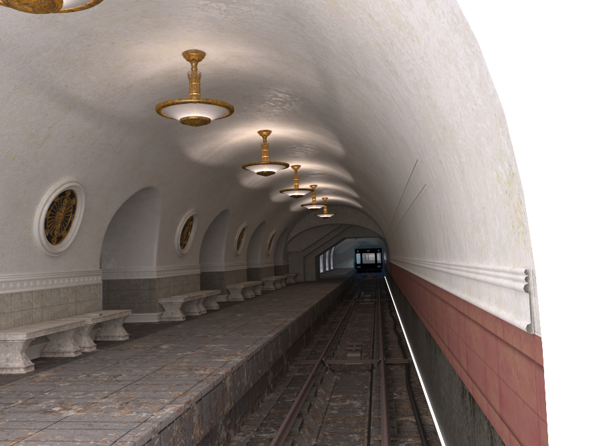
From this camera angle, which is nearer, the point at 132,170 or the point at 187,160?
the point at 132,170

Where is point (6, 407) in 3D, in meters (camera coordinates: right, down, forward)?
(-2.73, 1.74, 5.55)

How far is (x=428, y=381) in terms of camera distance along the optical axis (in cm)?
957

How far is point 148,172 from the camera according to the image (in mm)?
11292

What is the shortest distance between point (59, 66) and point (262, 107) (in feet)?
13.8

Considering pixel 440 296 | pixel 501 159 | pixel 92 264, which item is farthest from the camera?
pixel 92 264

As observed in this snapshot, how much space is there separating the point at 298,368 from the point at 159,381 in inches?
251

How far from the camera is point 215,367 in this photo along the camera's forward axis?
727 cm

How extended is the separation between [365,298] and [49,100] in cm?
2529

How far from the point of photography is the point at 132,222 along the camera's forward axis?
13.2m

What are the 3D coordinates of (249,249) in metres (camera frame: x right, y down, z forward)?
(-2.05, 1.12, 25.25)

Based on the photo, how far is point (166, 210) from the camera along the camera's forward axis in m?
13.3

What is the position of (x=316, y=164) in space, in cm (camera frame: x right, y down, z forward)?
(56, -166, 1667)

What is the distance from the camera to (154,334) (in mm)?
10868

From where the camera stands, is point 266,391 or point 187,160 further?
point 187,160

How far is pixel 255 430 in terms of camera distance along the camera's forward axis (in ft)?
26.6

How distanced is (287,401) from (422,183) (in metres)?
5.16

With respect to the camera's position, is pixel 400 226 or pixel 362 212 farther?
pixel 362 212

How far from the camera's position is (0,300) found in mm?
7798

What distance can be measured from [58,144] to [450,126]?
628 cm

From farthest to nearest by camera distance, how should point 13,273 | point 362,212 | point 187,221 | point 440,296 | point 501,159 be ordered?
point 362,212, point 187,221, point 13,273, point 440,296, point 501,159

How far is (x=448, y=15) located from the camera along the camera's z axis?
2.63 metres

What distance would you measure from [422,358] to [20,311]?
666cm
